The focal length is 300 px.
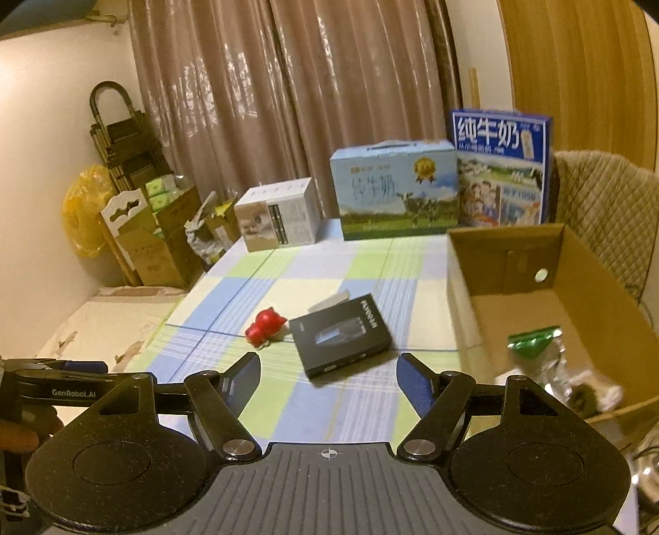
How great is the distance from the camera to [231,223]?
124.5 centimetres

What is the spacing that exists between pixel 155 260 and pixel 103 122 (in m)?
1.088

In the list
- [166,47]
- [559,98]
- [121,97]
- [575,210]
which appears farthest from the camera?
[121,97]

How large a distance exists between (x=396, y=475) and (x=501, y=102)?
877mm

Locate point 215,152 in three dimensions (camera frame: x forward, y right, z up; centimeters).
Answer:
(165.2, -67.6, 79.9)

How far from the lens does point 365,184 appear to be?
636mm

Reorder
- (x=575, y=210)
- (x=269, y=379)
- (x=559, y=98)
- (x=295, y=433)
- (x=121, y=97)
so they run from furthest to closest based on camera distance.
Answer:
(x=121, y=97) > (x=575, y=210) > (x=559, y=98) > (x=269, y=379) > (x=295, y=433)

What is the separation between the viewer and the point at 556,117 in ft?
1.650

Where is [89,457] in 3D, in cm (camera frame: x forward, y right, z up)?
(4.2, -4.9, -3.5)

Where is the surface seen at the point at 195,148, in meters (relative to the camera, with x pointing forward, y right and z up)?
(1.664, -0.823, 0.855)

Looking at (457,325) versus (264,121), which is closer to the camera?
(457,325)

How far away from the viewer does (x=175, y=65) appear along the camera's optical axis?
133.9cm

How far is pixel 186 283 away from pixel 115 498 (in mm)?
1399

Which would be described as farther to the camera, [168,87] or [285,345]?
[168,87]

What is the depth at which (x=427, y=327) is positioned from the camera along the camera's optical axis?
45.5 centimetres

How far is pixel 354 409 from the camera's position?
0.366 meters

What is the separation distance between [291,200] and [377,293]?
302mm

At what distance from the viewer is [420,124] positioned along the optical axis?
1.320 metres

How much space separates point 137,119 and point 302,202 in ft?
5.762

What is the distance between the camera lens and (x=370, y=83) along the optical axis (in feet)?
4.181

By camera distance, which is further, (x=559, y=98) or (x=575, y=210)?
(x=575, y=210)

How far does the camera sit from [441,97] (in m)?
1.160

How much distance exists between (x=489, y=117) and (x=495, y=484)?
2.181 feet
